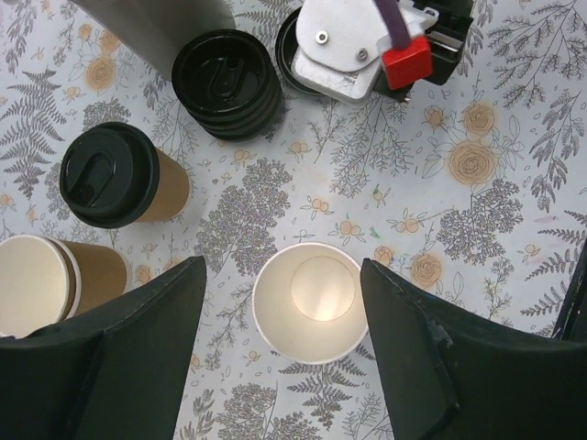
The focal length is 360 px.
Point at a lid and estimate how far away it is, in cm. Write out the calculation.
Position in the image: (221, 75)
Edges: (173, 76), (271, 69)
Span in pixels = √((271 − 173)² + (76 − 69)²) = 98 px
Actual span ≈ 8.7 cm
Depth = focal length × actual span / span in pixels = 360 × 8.7 / 98 = 32.0 cm
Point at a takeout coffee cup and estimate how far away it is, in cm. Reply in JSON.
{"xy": [53, 280], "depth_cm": 29.0}
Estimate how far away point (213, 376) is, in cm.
36.5
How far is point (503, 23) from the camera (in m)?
0.329
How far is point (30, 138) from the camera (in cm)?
42.8
